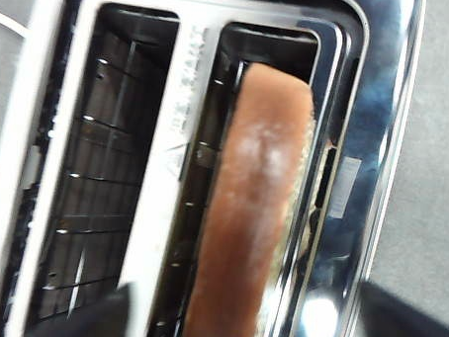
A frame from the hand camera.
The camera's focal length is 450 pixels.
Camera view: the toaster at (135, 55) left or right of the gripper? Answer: left
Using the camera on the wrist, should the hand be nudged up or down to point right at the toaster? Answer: up
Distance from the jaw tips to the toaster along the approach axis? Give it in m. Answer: 0.122
